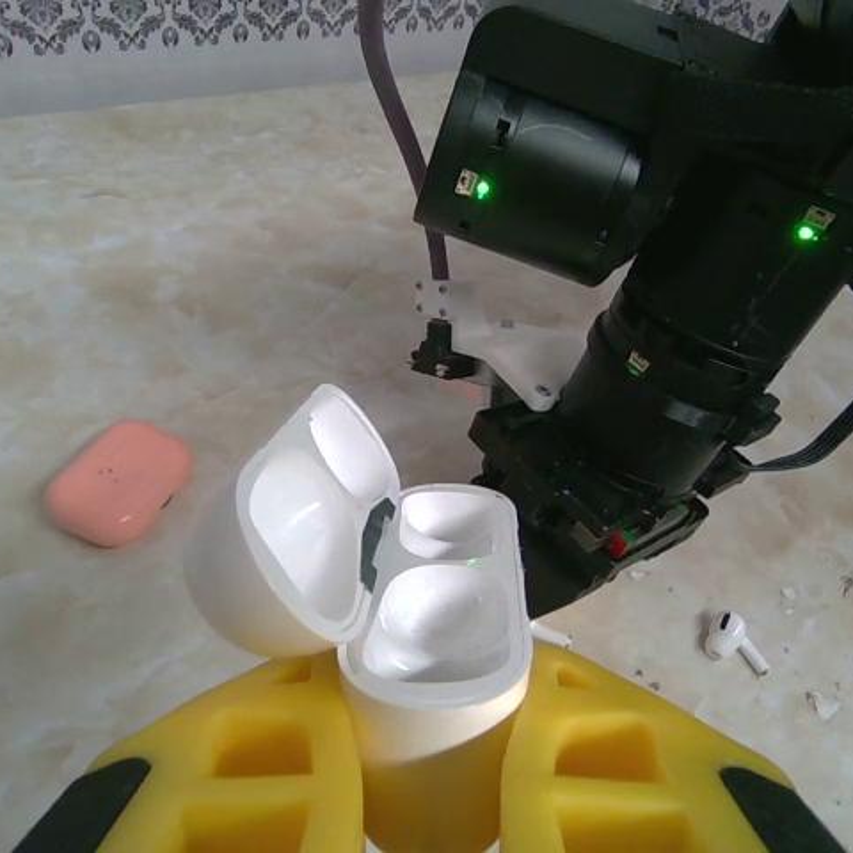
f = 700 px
Would a robot that believes the lid is further left than the white earbud at (725, 640) in this view be mistaken?
No.

Suppose a robot drags the salmon-pink case at (109, 496) a little to the left. Relative to the image, is that away from the centre or toward the centre?
Away from the centre.

Want the white earbud at (725, 640) closer to the image centre? Push it from which side, right or left?
Right.

Is the pixel column number of the lid higher than that of the image's centre column?
No.

